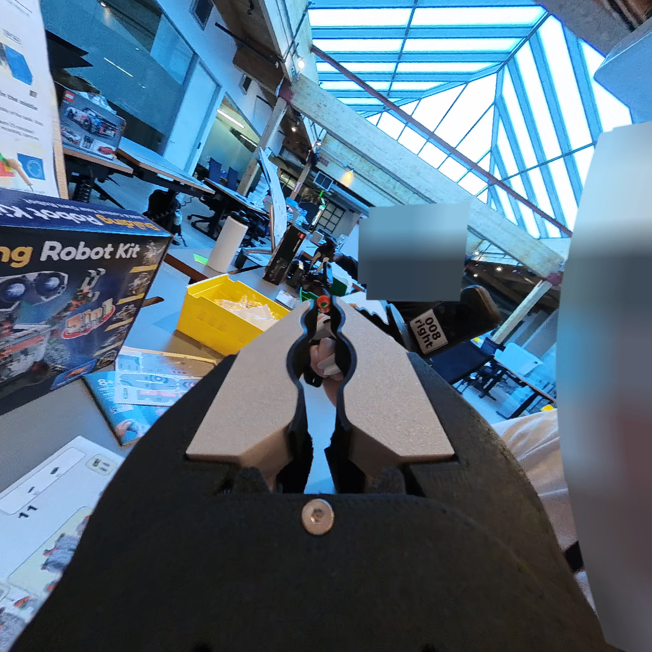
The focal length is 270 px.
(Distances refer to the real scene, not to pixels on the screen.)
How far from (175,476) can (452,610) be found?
0.056 m

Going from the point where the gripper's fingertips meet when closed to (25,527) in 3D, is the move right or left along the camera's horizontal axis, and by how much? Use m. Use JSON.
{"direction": "left", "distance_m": 0.251}

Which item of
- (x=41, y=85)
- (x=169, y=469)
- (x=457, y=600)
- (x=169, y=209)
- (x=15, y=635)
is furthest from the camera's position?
(x=169, y=209)

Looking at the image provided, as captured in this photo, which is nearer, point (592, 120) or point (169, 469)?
point (169, 469)

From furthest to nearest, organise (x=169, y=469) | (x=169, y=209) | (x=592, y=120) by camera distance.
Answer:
1. (x=592, y=120)
2. (x=169, y=209)
3. (x=169, y=469)

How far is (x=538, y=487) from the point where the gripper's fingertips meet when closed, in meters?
0.374

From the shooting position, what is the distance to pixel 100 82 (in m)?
3.801

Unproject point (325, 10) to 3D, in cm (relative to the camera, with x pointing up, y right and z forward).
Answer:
(567.1, -0.9, 491.5)

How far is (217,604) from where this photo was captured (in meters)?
0.041

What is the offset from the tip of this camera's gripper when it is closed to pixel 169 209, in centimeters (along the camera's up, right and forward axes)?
(119.6, -162.4, 269.5)

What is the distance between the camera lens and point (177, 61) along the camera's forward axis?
4.673 metres

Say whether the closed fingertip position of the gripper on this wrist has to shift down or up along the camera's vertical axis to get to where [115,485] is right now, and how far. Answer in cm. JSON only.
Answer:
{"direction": "down", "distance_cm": 4.9}

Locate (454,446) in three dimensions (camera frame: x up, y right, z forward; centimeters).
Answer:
(-2.9, 3.1, 6.6)

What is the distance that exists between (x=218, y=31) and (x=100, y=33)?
2.417 m

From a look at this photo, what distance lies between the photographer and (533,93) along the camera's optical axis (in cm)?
484.0

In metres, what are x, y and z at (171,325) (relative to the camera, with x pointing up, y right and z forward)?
(0.002, -0.331, 0.585)

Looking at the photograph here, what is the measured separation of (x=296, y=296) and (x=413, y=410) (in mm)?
1178

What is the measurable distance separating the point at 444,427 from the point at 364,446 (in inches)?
0.84

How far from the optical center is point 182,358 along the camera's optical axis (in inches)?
20.08

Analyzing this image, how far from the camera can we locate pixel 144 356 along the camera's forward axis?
18.27 inches

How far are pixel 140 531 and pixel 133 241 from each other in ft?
1.101

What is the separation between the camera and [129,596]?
0.136 ft

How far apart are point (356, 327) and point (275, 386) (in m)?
0.042

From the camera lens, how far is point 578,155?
4.962m

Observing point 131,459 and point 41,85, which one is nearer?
point 131,459

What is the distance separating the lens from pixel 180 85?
498.0 cm
